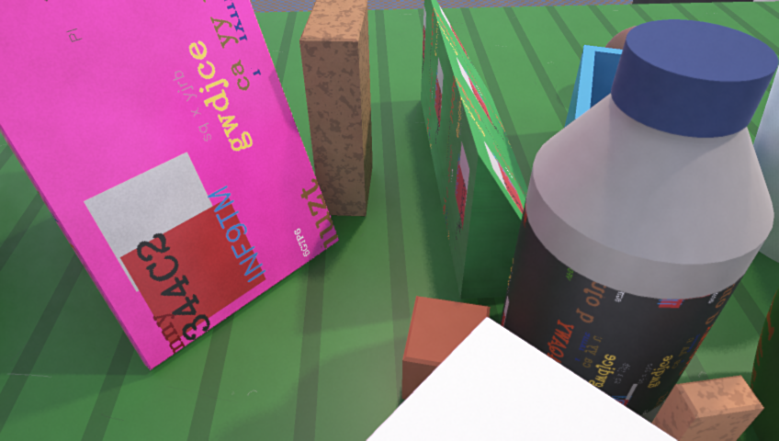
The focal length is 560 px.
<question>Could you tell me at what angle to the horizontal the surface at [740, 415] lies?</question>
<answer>approx. 89 deg</answer>
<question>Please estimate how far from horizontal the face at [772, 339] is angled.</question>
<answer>approx. 81 deg</answer>
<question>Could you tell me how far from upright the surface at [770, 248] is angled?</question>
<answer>approx. 8 deg</answer>
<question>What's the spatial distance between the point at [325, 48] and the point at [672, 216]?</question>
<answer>approx. 5.3 in</answer>
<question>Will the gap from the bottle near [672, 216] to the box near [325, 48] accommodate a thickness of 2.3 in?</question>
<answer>yes</answer>
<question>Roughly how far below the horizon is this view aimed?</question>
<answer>approx. 42 deg</answer>
